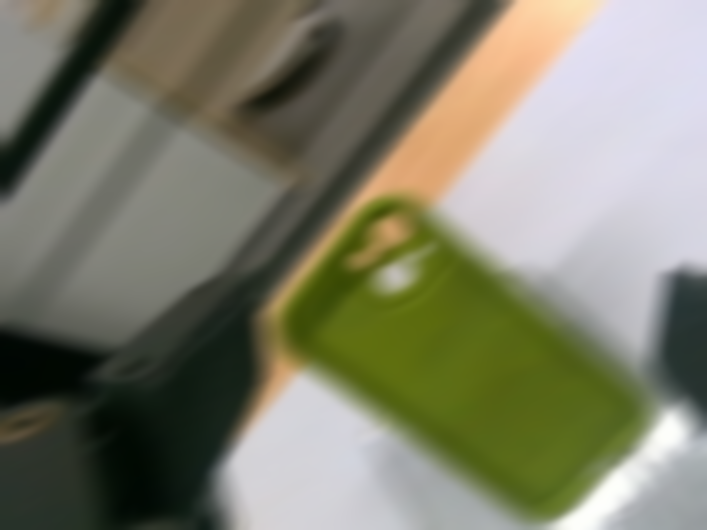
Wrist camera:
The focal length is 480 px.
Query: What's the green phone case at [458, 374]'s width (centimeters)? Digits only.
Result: 7.5
